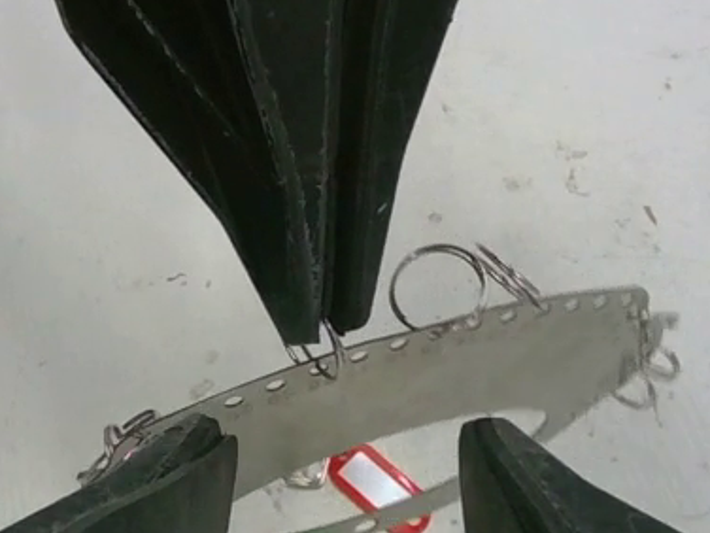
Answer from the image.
the spot at pixel (x=456, y=475) distance from lens = 33.7cm
the spot at pixel (x=346, y=157) camera depth = 13.9cm
the spot at pixel (x=535, y=14) distance to camera = 51.3cm
deeper of the spot at pixel (x=33, y=57) and the spot at pixel (x=91, y=220) = the spot at pixel (x=33, y=57)
